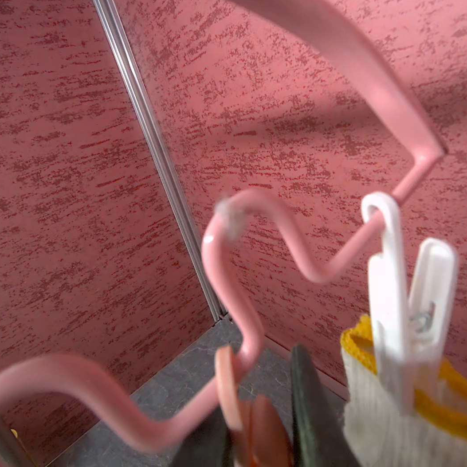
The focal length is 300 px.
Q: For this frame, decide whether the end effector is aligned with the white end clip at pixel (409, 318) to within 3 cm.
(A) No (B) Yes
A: A
